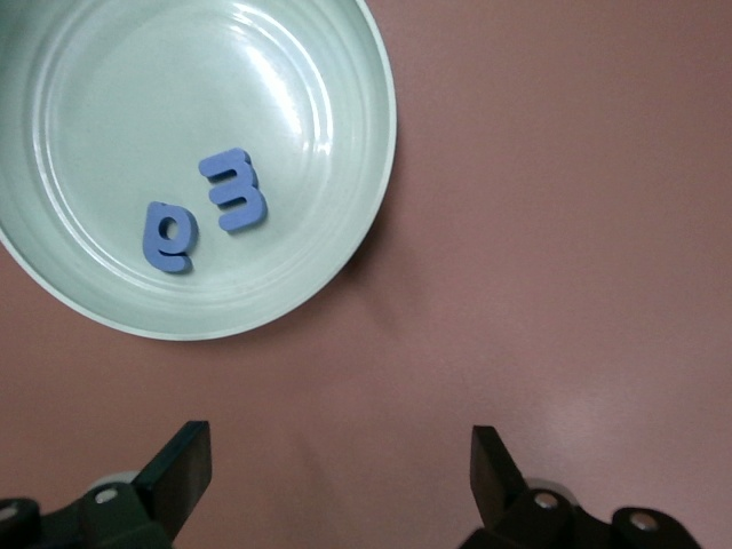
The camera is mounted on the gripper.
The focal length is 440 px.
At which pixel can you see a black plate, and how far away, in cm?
I can't find the black plate in this picture.
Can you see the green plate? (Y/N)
Y
